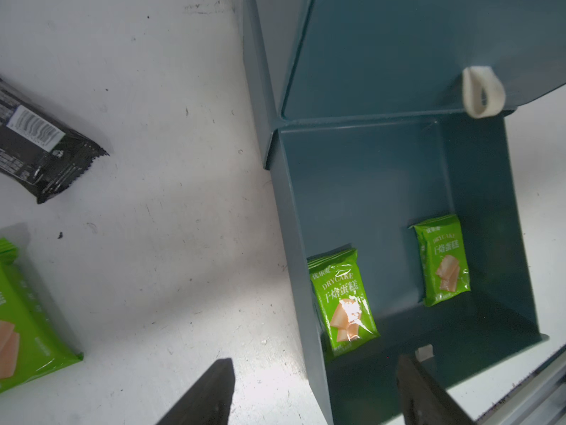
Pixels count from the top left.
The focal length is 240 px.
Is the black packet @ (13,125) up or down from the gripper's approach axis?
You'd move up.
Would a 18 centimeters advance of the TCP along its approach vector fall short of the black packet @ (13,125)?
No.
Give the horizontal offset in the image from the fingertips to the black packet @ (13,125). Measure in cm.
16.9 centimeters to the left or so.
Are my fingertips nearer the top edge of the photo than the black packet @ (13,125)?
No.
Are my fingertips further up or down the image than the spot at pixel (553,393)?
In the image, the fingertips appear further up.
